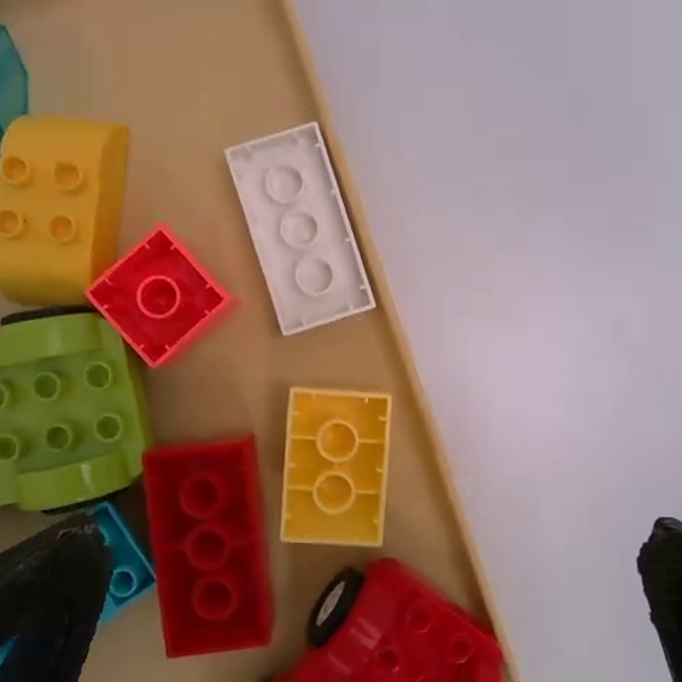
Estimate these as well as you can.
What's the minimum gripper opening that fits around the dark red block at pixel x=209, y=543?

3.4 centimeters

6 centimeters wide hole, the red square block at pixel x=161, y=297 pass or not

yes

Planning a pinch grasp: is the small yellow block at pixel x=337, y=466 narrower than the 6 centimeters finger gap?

yes

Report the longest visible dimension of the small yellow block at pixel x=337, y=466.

4.7 centimeters

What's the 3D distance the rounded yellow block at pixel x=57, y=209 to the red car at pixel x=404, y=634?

17.0 centimeters

